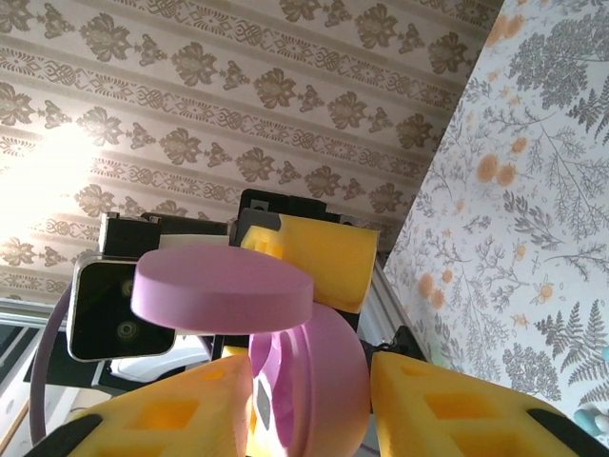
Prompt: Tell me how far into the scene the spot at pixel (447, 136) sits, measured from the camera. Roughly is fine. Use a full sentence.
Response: The estimated depth of the spot at pixel (447, 136) from the camera is 62 centimeters.

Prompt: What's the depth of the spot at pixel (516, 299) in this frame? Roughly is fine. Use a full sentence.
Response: The spot at pixel (516, 299) appears at a camera distance of 42 centimeters.

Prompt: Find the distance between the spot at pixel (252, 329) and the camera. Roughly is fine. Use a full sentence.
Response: The z-distance from the camera to the spot at pixel (252, 329) is 8 centimeters.

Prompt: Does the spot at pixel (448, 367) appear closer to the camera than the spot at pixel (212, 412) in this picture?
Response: nope

